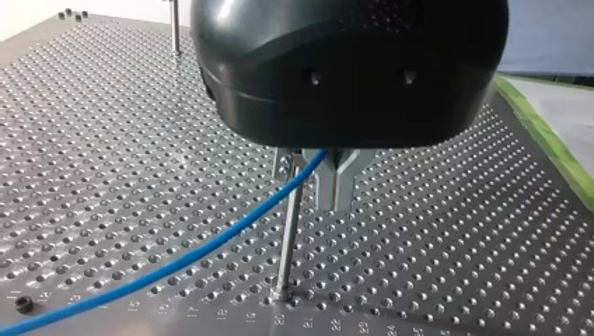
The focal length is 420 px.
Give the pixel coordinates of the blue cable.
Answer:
[209,245]

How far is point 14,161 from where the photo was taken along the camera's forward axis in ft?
1.33

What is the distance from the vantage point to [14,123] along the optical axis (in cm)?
46.1

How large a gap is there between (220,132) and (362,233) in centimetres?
22.0

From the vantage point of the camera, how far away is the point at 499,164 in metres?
0.53

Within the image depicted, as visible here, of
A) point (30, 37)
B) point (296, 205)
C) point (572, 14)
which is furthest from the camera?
point (572, 14)

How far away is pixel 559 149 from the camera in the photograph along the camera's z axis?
1.932 feet

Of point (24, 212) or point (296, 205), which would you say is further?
point (24, 212)

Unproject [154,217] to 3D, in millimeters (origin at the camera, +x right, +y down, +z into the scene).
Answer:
(-127, 31, 368)

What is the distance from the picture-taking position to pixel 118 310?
0.945 feet

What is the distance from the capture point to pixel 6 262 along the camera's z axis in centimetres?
30.9

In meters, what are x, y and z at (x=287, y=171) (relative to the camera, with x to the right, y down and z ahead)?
(-0.008, -0.006, 0.254)

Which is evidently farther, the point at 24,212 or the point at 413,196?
the point at 413,196

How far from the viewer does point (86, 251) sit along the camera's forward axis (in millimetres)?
327

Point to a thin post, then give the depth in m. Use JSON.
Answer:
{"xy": [287, 237], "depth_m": 0.285}

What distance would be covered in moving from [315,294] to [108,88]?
413 millimetres

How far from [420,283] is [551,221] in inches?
7.59

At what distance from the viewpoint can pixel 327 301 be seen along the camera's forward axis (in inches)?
12.46

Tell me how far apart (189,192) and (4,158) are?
7.10 inches
